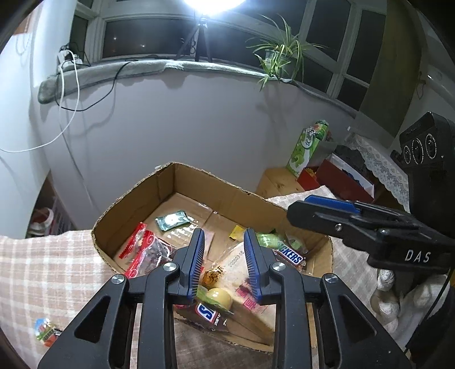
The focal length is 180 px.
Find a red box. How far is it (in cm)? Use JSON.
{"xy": [341, 176], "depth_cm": 64.4}
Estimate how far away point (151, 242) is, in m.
0.140
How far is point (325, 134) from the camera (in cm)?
71.2
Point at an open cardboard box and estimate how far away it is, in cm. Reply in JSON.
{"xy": [168, 181], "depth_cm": 25.8}
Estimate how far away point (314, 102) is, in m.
0.663
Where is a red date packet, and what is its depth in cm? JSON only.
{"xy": [144, 253], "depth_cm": 13.5}
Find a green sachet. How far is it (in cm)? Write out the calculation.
Pixel: (171, 221)
Endpoints: (157, 226), (188, 216)
Size in pixels = √((188 − 157)² + (226 − 216)²) = 33 px
Actual size ≈ 4.6 cm
Depth = focal length × actual size / size in pixels = 180 × 4.6 / 33 = 25.1 cm
